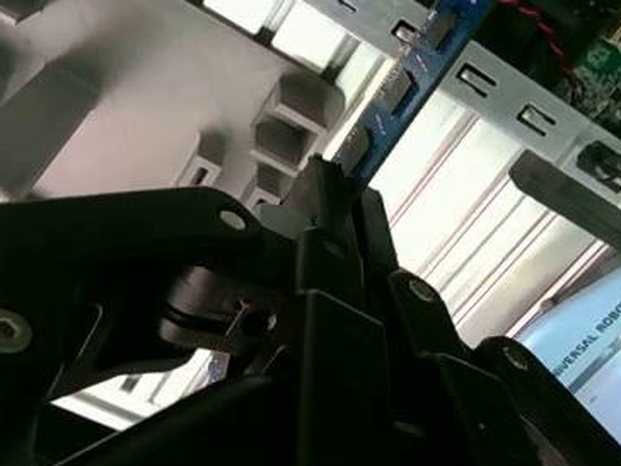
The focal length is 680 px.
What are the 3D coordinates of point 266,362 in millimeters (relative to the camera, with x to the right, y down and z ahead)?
(-7, 20, 101)

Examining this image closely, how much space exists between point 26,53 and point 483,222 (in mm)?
271

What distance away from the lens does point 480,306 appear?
1.436 feet

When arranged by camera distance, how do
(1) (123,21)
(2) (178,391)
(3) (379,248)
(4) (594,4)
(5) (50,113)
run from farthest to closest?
1. (2) (178,391)
2. (1) (123,21)
3. (5) (50,113)
4. (4) (594,4)
5. (3) (379,248)

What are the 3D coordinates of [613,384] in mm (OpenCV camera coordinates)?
(195, 98, 437)

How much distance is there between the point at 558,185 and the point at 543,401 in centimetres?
13.4

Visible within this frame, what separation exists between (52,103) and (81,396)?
240 mm

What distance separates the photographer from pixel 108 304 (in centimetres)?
10.0

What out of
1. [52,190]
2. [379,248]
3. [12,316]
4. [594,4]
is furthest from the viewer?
[52,190]

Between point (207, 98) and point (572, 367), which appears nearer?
point (207, 98)

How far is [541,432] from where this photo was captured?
11.1cm

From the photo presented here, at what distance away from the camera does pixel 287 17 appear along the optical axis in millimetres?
343

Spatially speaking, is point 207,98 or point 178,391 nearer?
point 207,98

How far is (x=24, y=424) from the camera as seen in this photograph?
0.240 ft

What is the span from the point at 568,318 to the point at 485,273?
0.181ft

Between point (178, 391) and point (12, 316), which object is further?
point (178, 391)

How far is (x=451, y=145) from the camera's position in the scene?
0.381 meters

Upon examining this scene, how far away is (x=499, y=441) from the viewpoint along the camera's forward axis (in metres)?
0.090

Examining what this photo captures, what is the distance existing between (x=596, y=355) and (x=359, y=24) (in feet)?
1.048

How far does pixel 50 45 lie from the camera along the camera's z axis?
0.342m

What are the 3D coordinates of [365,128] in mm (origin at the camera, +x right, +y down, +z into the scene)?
(13, -25, 165)

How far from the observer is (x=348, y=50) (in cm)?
35.3

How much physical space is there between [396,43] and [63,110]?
19.5cm
